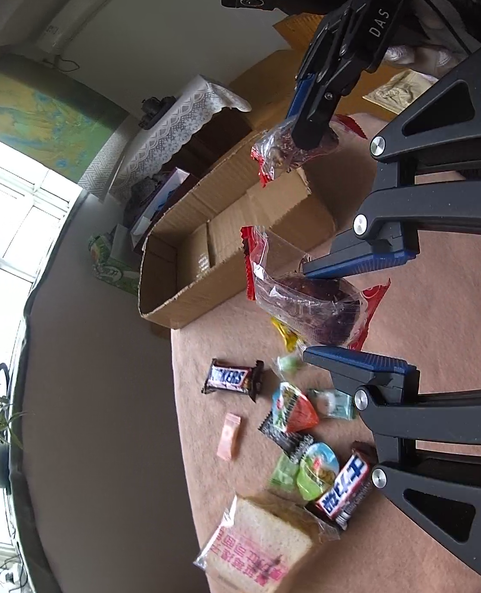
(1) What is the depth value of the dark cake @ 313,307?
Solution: around 10.4 centimeters
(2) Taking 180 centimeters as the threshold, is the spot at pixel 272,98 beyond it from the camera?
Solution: no
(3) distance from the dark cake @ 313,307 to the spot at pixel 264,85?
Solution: around 173.2 centimeters
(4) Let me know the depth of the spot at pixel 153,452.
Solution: around 63.3 centimeters
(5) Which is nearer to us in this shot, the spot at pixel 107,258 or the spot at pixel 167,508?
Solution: the spot at pixel 167,508
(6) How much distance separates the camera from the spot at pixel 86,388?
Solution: around 59.6 centimeters
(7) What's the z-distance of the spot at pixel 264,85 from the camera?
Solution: around 123.9 centimeters
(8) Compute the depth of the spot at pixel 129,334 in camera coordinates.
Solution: around 82.4 centimeters
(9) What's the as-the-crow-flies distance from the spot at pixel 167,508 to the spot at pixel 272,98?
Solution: around 172.0 centimeters
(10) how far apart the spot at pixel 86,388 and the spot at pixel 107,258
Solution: around 42.3 centimeters
